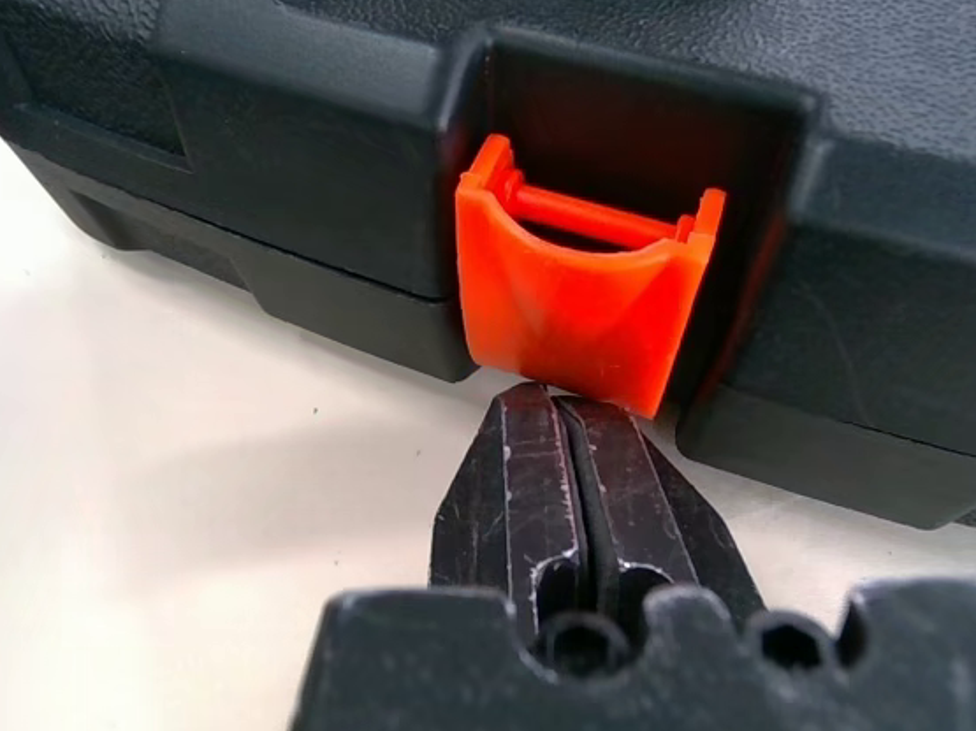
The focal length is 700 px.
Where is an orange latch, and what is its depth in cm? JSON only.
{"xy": [579, 322], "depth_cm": 7.3}
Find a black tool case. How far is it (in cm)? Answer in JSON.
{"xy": [262, 129], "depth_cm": 7.2}
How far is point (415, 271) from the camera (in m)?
0.09
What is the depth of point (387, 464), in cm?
10.9
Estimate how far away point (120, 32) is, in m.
0.07
